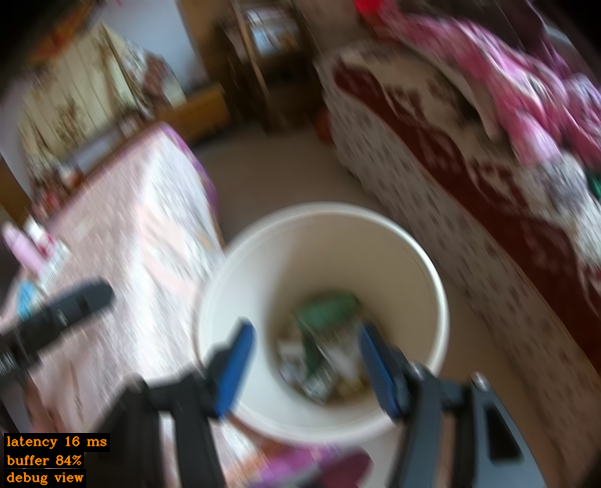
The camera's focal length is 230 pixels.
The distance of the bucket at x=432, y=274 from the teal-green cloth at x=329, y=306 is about 0.233 m.
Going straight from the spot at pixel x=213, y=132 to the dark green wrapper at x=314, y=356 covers 1.627 m.
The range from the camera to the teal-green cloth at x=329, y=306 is 0.416 m.
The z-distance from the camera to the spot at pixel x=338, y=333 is 0.396 m.
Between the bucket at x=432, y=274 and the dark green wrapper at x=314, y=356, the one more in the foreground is the bucket.
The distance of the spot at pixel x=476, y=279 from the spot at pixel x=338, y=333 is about 0.338 m.
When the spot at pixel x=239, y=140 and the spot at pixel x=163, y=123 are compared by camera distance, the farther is the spot at pixel x=239, y=140.
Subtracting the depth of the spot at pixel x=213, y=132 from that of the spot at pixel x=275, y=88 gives -0.384 m.
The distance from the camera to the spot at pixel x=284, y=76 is 1.035 m.
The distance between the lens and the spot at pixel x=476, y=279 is 0.413 m.
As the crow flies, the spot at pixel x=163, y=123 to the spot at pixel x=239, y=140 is 0.520 m.
